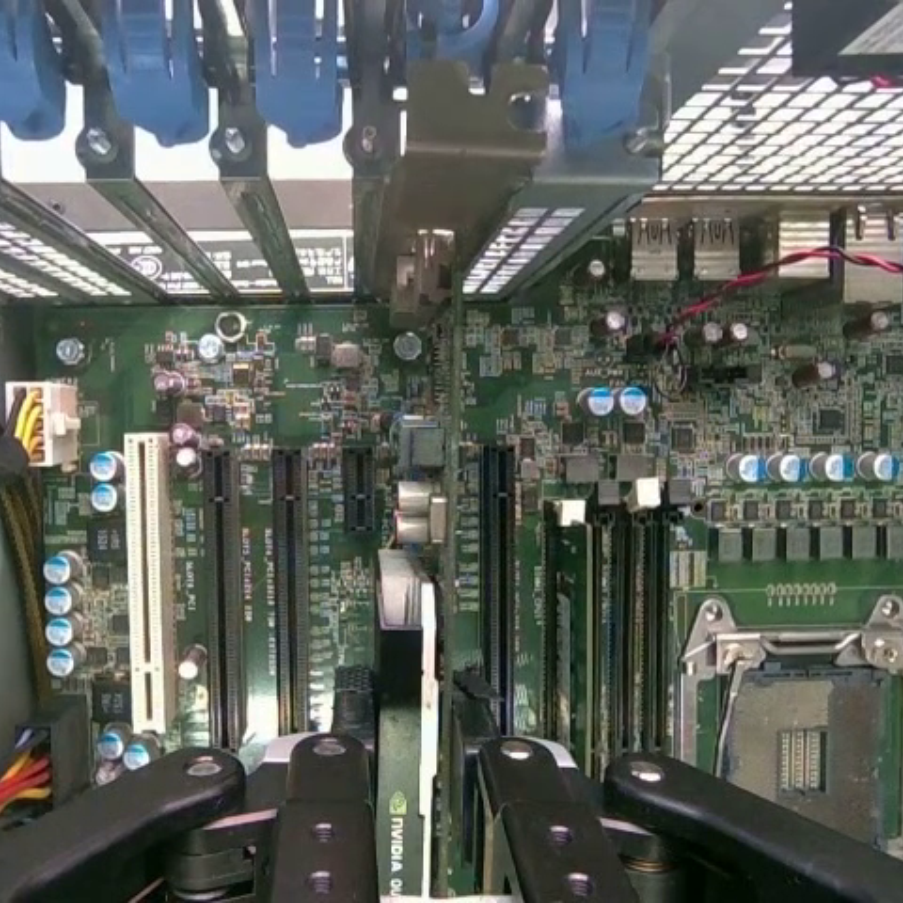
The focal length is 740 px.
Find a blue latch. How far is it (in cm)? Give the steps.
Location: (160, 78)
Edges: (110, 78), (203, 63)
Span in the image = sqrt((203 - 110)**2 + (78 - 63)**2) = 94 px
Physical span ~ 1.3 cm
Depth = focal length * physical span / span in the image = 740 * 1.3 / 94 = 10.2 cm
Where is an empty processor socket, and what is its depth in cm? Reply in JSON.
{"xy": [800, 723], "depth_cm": 22.7}
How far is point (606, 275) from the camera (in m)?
0.219
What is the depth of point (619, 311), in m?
0.221
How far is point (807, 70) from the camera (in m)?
0.096
